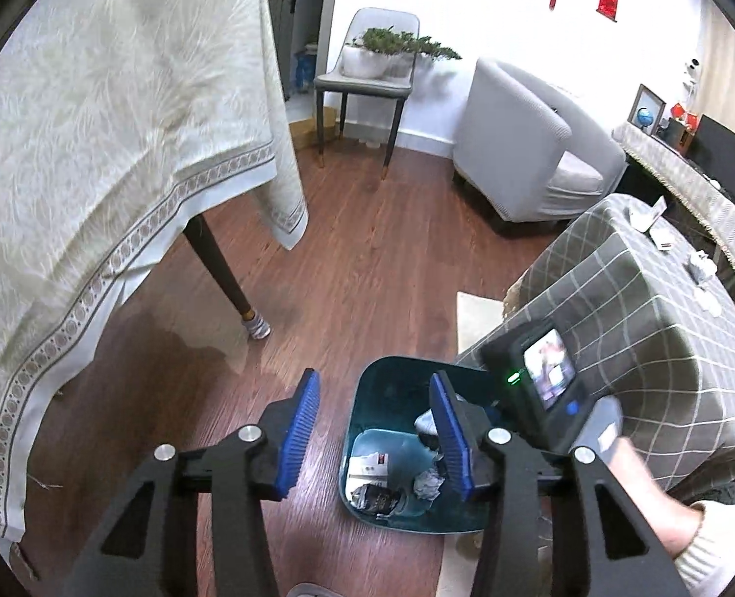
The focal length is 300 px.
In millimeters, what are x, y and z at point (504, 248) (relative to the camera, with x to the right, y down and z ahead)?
(534, -198, 1080)

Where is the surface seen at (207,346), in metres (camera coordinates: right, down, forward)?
(-0.402, 0.120, 0.672)

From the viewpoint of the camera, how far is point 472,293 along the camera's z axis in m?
0.898

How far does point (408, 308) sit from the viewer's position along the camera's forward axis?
83.0 centimetres

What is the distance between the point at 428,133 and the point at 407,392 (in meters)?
1.557

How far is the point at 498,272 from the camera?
979 millimetres

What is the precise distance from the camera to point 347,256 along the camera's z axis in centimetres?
93.4

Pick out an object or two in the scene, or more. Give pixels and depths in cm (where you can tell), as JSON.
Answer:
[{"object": "grey checked table", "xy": [647, 329]}, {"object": "cloth-draped table", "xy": [108, 148]}, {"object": "dark leg", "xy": [230, 290], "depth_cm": 55.9}, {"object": "teal trash bin", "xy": [372, 383]}, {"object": "armchair", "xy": [524, 148], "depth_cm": 84.9}]

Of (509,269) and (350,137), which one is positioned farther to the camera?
(350,137)

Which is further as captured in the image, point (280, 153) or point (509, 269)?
point (509, 269)

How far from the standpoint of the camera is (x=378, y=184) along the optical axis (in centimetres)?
126.5

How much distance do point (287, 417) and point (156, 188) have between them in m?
0.249

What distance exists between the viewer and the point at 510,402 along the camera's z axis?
0.169 metres

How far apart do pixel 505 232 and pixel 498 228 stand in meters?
0.037

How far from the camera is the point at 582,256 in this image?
356 mm

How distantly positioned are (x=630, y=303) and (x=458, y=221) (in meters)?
0.992

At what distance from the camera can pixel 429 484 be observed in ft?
1.613

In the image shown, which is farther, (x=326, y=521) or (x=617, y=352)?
(x=326, y=521)
